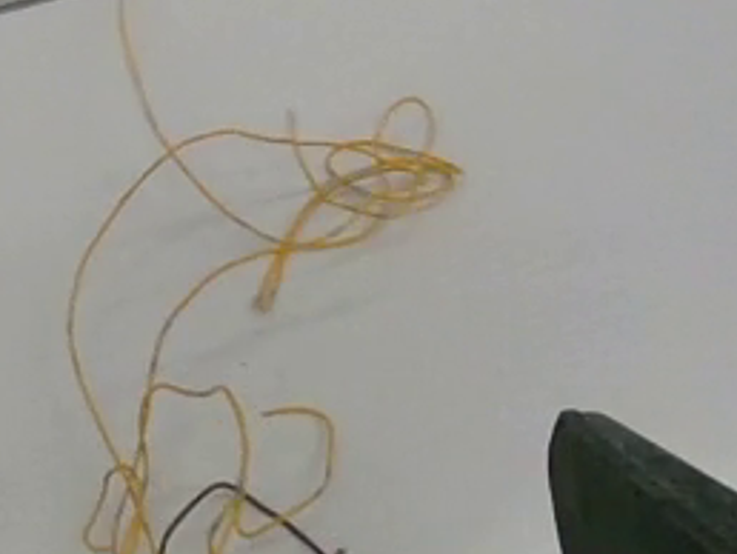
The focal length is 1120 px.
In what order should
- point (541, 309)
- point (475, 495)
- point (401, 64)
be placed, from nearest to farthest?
point (475, 495) < point (541, 309) < point (401, 64)

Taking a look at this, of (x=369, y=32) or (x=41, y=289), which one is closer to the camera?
(x=41, y=289)

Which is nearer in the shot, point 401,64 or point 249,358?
point 249,358

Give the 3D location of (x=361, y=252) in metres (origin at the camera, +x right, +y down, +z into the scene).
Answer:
(-0.003, -0.008, 0.404)

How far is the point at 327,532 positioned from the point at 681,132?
20.6 centimetres

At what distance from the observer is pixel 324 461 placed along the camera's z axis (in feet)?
1.208

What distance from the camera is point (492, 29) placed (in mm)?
452

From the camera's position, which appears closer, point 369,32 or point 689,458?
point 689,458

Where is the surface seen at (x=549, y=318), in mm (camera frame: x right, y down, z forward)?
(63, 15, 398)

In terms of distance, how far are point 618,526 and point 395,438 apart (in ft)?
0.826

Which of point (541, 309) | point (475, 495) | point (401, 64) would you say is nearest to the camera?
point (475, 495)

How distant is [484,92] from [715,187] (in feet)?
0.306

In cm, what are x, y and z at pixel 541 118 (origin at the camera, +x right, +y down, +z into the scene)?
(6.5, -6.0, 43.5)

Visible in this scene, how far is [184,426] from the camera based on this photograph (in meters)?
0.369

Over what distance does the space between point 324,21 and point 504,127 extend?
0.275 feet

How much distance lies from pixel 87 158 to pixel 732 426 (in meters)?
0.248

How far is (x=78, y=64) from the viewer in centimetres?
43.1

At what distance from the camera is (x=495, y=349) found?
391 mm

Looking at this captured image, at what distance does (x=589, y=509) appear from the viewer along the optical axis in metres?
0.135

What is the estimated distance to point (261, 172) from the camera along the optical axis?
1.362 ft

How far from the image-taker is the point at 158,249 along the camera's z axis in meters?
0.398

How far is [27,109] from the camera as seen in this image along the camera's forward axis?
0.420m

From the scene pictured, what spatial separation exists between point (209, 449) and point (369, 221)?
10.3cm
